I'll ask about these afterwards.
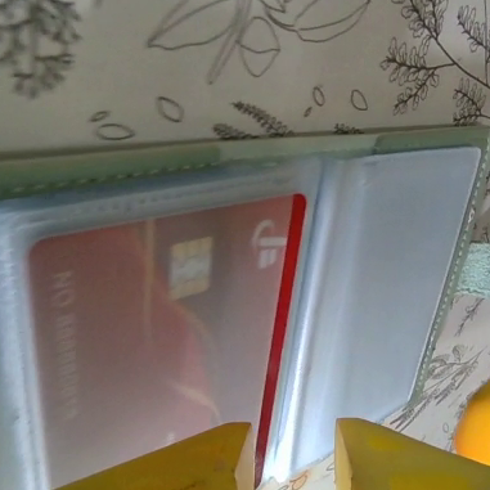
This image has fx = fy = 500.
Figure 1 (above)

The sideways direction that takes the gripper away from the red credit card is right.
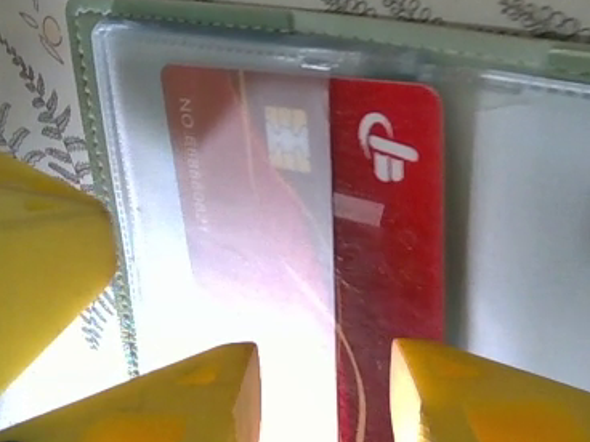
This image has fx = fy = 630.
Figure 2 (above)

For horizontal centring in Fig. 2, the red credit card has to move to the left.
